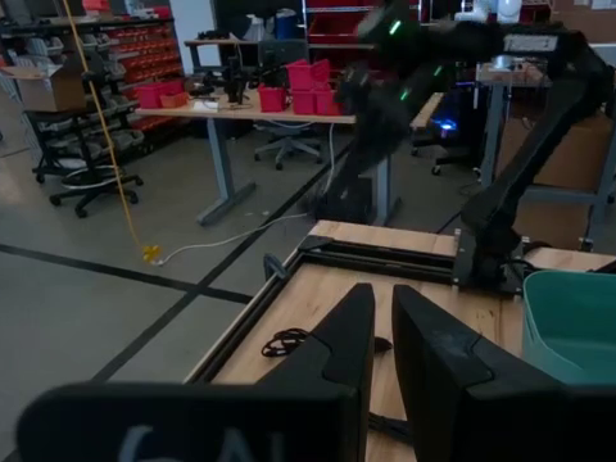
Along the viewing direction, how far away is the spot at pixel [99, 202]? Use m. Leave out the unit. 3.60
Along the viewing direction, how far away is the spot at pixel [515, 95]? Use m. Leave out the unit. 2.23
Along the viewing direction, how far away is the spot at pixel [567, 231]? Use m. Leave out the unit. 2.26
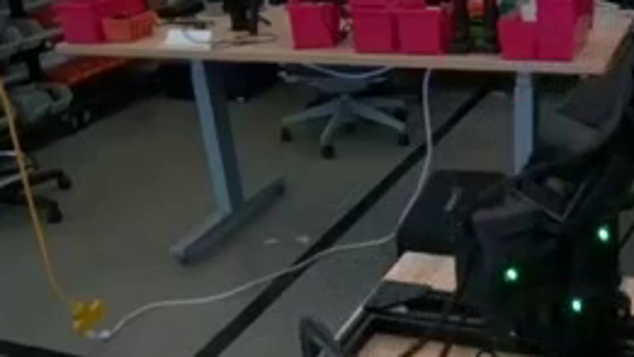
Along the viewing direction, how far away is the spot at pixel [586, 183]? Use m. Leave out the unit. 0.56
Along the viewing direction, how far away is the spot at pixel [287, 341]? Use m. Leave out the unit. 2.50
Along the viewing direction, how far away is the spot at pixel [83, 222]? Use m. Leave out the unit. 3.61
